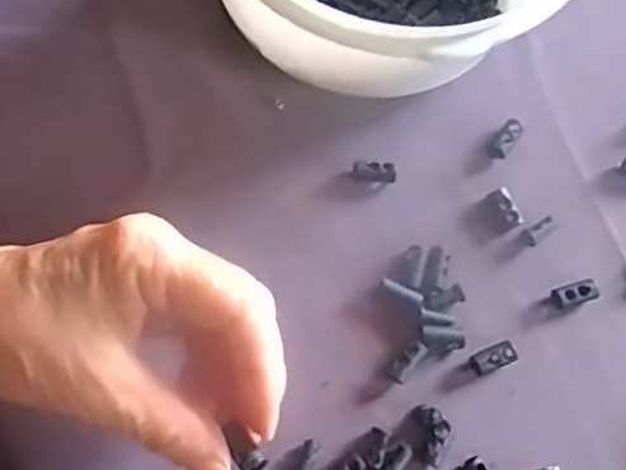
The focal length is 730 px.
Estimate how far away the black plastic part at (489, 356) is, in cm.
30.3
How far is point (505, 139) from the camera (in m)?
0.328
